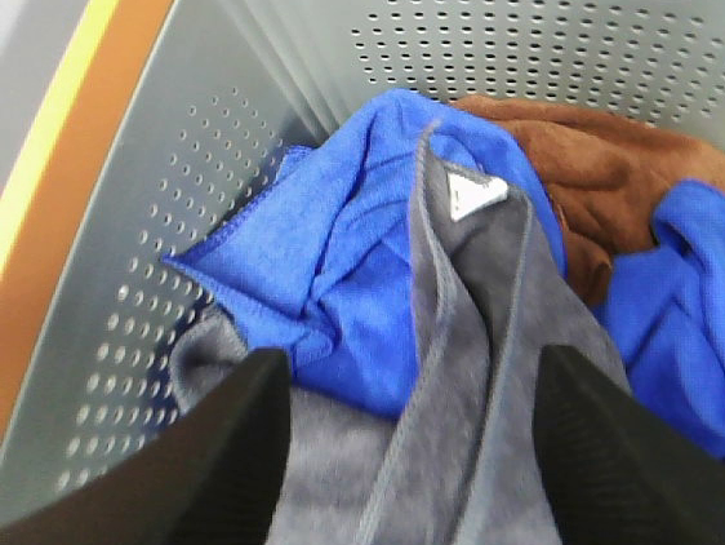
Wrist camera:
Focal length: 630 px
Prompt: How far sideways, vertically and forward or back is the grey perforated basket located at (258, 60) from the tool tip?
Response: The fingertips need to go 6.4 cm to the left, 4.1 cm up and 18.5 cm forward.

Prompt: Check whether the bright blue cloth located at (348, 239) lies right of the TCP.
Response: no

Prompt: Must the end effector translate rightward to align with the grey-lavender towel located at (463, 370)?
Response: yes

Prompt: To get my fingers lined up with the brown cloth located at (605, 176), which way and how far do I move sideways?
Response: 9.9 cm to the right, roughly.

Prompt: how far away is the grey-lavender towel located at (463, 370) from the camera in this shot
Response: I'd estimate 22.2 cm.

